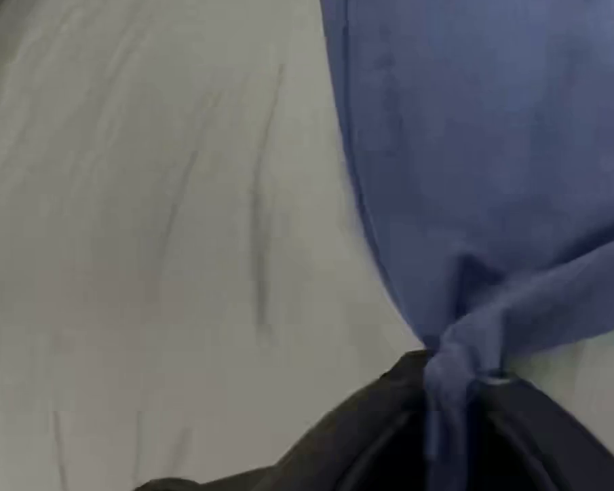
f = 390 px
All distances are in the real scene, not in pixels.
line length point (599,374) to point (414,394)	0.08 m
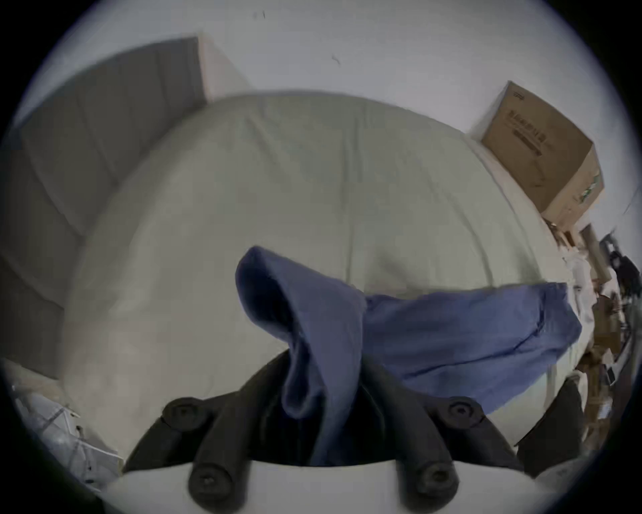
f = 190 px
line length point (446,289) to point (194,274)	0.33 m
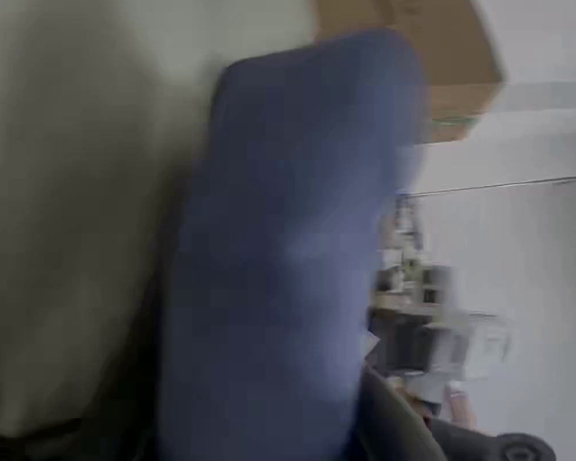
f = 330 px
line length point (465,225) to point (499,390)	1.88 m
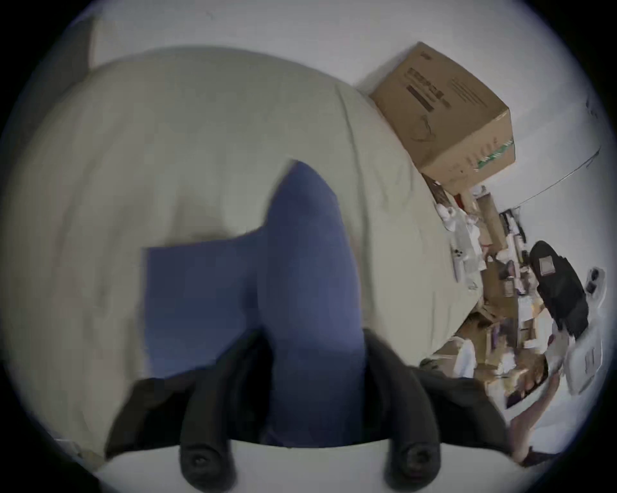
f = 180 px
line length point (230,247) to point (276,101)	0.37 m
